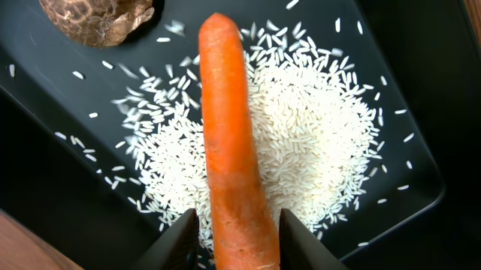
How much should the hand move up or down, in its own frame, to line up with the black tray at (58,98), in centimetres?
The TCP, moving up or down in the end effector's frame to center on the black tray at (58,98), needs to go 4 cm up.
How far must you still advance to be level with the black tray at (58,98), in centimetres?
Still 5 cm.
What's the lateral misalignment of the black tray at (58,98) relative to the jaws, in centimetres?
For the black tray at (58,98): 9 cm to the left.
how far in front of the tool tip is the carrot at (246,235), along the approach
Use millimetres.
14 mm.
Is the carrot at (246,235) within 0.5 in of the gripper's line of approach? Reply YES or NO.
NO
